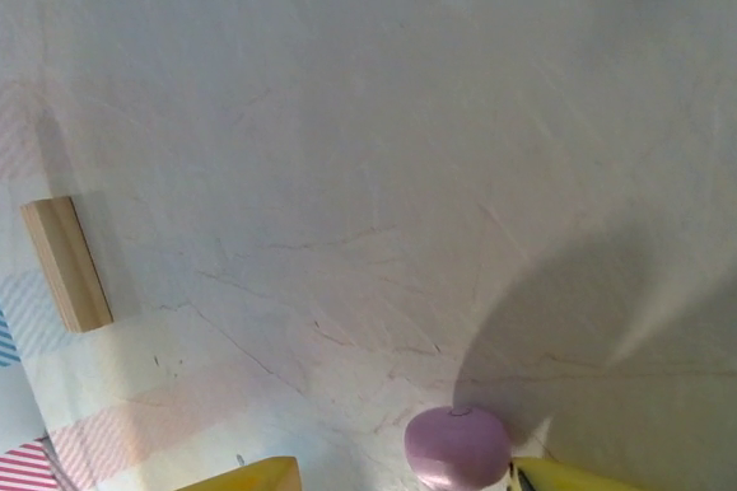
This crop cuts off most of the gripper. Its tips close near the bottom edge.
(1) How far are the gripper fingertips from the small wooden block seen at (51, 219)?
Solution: Approx. 20.2 centimeters
